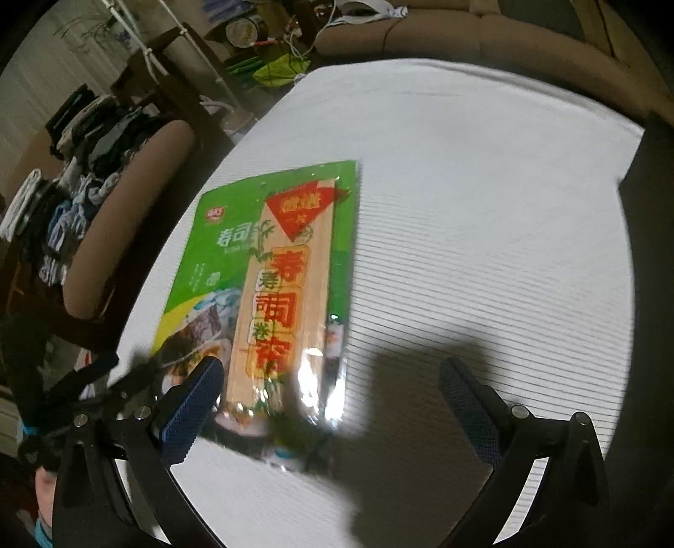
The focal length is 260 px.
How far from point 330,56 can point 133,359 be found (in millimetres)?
1086

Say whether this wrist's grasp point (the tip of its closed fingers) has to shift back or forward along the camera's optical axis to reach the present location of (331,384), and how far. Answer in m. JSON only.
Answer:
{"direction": "forward", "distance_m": 0.035}

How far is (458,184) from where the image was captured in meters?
0.196

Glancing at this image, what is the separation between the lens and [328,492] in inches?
5.28

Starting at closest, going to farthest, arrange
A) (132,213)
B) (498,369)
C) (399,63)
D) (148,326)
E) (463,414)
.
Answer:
(463,414) → (498,369) → (148,326) → (399,63) → (132,213)

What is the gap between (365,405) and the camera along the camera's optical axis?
0.155 metres

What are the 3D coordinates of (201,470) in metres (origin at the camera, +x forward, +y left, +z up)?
(0.166, 0.117, -0.172)

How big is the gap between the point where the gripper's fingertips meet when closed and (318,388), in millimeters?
50

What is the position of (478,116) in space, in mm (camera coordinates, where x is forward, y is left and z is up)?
(220, -170, 189)

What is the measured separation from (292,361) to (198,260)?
173 mm

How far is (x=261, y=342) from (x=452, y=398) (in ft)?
0.464

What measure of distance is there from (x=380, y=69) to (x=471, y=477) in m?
0.513

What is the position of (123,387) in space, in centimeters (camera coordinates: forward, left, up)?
(13.7, 15.7, -8.1)

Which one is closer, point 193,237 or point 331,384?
point 331,384

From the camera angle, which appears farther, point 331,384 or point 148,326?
point 148,326

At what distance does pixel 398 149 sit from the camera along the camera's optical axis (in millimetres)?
235

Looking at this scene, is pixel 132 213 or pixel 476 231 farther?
pixel 132 213

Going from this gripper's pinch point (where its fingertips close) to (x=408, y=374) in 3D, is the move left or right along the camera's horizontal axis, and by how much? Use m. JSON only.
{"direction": "right", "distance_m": 0.049}

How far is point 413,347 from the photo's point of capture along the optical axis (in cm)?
16.0

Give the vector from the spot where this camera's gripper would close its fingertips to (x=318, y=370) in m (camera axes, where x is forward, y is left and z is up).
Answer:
(0.038, 0.009, -0.024)

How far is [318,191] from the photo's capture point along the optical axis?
229 mm

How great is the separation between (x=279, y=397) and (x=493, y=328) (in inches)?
6.08

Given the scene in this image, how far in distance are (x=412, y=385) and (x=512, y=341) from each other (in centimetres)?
7.3

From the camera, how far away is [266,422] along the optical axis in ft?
0.541

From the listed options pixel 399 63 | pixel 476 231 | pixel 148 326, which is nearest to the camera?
pixel 476 231

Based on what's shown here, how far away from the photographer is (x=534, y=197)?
0.541 ft

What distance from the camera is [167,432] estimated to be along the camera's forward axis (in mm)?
57
